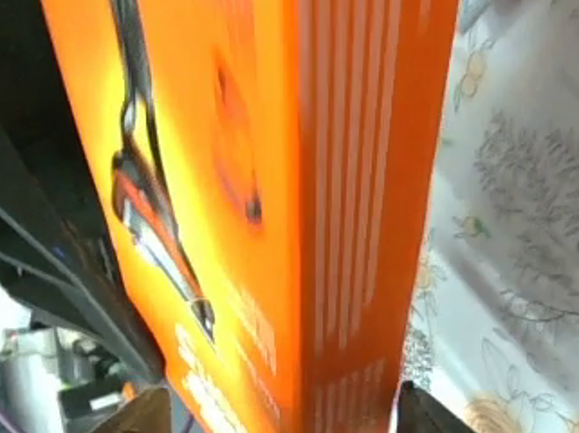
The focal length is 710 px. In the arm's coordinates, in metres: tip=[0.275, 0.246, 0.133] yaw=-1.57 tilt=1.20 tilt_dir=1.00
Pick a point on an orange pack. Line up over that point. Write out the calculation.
Orange pack: at (260, 154)
Where the gripper would land: (284, 402)
Offset right in the image ≈ 0.028 m (measured in the arm's xy plane; from this camera angle, the point appears left of the landing spot)
Offset up in the image ≈ 0.055 m
Image right, in the arm's axes = (cos(yaw), sin(yaw)) = (cos(-1.57), sin(-1.57)) = (0.001, -1.000)
Image up, in the arm's axes = (-sin(yaw), cos(yaw)) = (1.000, 0.001)
Move = offset right × image right + offset up × image up = 0.028 × (0.001, -1.000) + 0.055 × (1.000, 0.001) = (0.055, -0.028) m
New position = tip + move = (0.275, 0.246) + (0.055, -0.028) = (0.330, 0.218) m
Distance to move = √(0.055² + (-0.028)²) = 0.062 m
Lined up already (within 0.02 m)? 0.062 ≥ 0.02, so no
